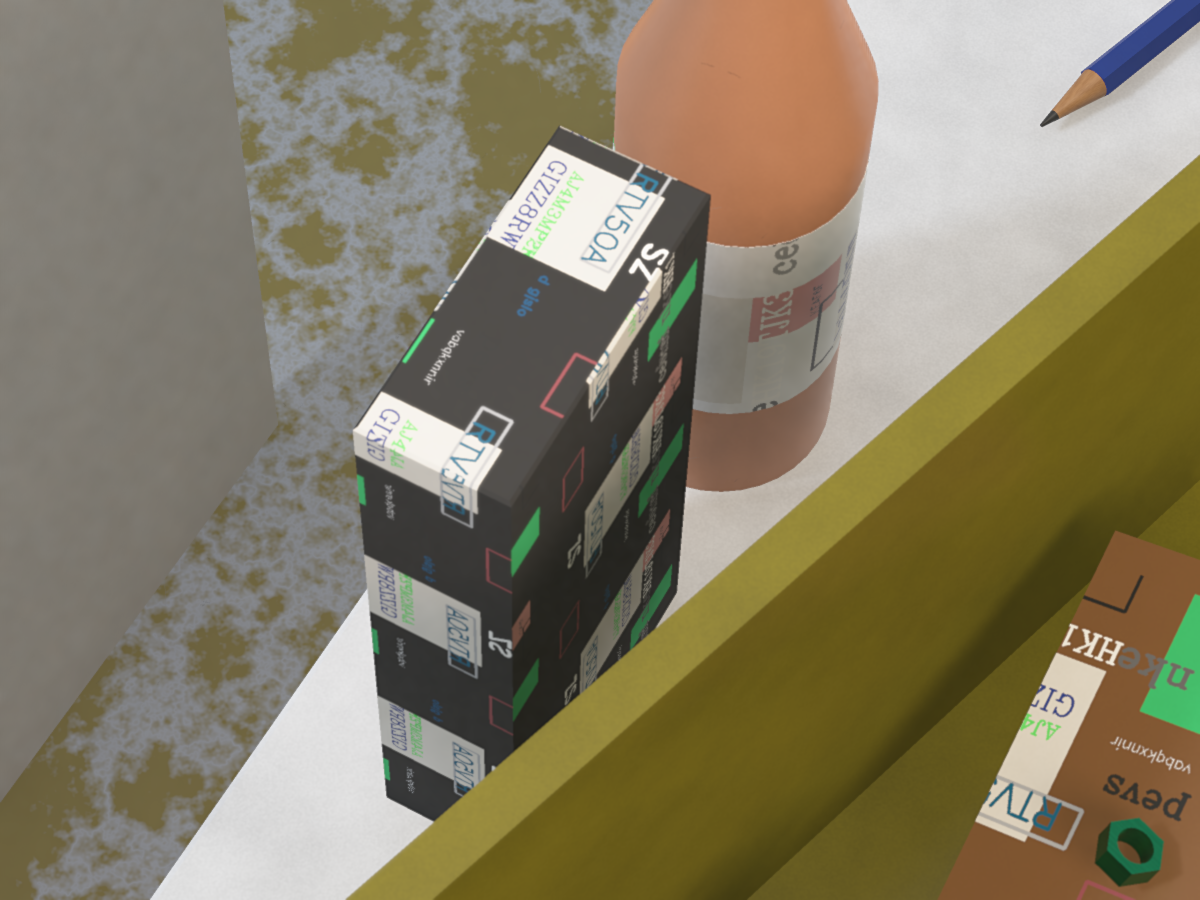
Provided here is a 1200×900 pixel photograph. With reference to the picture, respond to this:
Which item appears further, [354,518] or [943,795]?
[354,518]

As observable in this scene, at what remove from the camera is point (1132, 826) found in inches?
28.39

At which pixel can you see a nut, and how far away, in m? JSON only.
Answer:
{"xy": [1139, 842], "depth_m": 0.724}

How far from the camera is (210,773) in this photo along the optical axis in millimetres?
1677

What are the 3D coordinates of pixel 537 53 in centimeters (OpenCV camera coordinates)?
(-3.6, -23.1, 190.9)

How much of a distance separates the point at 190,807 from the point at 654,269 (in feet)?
3.425

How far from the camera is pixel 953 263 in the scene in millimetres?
889

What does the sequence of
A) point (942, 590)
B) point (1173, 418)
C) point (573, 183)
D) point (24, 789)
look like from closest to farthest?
point (573, 183), point (942, 590), point (1173, 418), point (24, 789)

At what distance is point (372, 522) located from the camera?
681 mm

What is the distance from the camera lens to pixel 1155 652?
74.6cm

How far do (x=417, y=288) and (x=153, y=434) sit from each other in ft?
0.820

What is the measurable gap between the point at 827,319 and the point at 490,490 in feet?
0.585

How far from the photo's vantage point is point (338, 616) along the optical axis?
1.723 meters

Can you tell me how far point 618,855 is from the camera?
68.5cm

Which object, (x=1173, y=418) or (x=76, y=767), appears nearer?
(x=1173, y=418)

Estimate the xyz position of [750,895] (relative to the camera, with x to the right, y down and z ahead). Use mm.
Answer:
(36, 108, 792)

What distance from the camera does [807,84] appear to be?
2.355 ft

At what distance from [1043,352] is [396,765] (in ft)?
0.664
